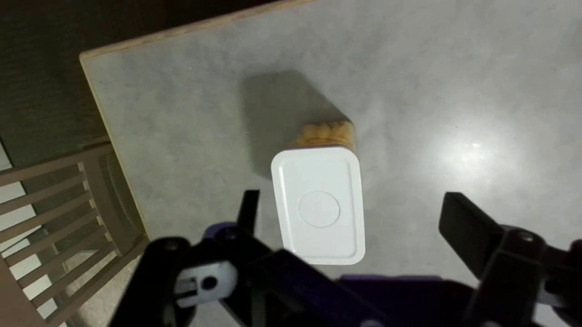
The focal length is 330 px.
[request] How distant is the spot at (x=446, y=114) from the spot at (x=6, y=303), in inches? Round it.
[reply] 39 in.
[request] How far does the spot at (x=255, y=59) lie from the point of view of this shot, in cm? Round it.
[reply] 52 cm.
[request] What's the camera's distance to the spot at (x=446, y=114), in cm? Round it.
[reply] 50 cm.
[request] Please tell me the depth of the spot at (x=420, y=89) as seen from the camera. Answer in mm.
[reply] 491 mm.
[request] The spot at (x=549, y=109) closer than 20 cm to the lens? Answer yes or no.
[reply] No.
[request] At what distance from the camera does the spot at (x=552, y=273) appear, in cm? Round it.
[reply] 11 cm.
